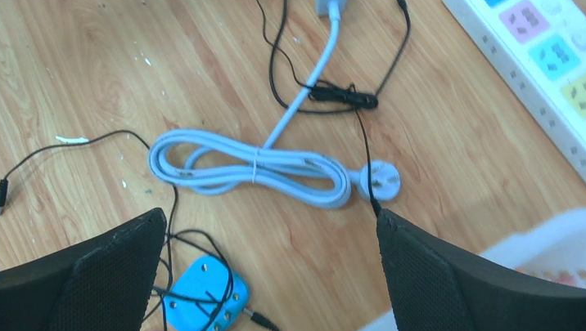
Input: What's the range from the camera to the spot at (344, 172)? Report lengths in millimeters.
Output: Around 294 mm.
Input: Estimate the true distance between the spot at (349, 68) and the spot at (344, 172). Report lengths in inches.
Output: Close to 4.6 in.
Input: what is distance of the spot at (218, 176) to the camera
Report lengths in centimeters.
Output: 30.6 cm or so.
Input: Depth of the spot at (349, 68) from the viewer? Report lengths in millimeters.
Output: Maybe 348 mm.
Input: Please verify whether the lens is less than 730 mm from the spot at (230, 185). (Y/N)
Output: Y.
